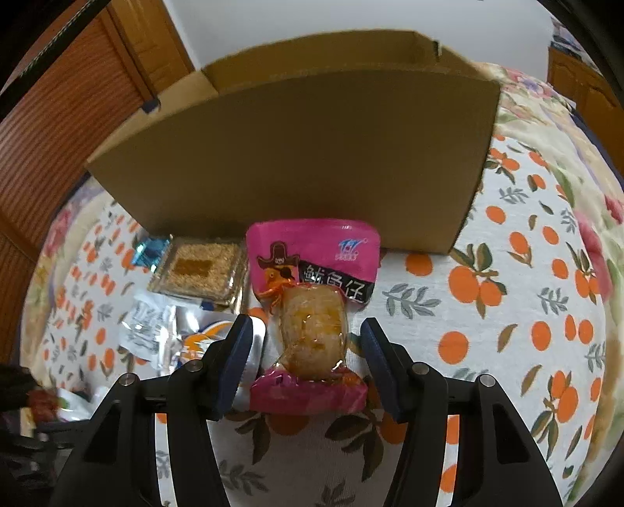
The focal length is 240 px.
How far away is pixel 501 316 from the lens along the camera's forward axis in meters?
0.12

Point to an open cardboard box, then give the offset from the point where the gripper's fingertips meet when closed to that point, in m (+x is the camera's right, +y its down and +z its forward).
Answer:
(296, 156), offset (-0.005, -0.086, -0.020)

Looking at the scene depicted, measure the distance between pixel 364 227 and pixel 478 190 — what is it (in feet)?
0.46

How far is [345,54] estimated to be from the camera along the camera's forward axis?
0.21 meters

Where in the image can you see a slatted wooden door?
(59, 117)

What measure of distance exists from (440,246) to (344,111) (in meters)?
0.11

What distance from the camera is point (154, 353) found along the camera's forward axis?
0.485ft

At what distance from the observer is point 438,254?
154 mm

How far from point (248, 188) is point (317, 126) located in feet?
0.20

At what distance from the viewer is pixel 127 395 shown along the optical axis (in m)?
0.05

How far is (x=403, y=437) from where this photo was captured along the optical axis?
99 millimetres

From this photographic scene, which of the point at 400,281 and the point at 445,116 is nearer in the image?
the point at 445,116

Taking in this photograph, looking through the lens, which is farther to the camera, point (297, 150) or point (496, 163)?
point (496, 163)

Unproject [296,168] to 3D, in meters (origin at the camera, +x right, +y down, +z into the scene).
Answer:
(-0.004, -0.046, 0.117)

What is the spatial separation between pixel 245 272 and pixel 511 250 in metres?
0.21

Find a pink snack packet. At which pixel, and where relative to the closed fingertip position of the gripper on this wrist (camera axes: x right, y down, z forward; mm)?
[312,312], offset (2, -9, -10)

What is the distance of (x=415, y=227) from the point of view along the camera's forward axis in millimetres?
136

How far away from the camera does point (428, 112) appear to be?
7.2 centimetres

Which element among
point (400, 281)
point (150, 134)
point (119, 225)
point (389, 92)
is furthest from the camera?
point (119, 225)

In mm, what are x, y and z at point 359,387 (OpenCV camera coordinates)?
(28, 66, 108)
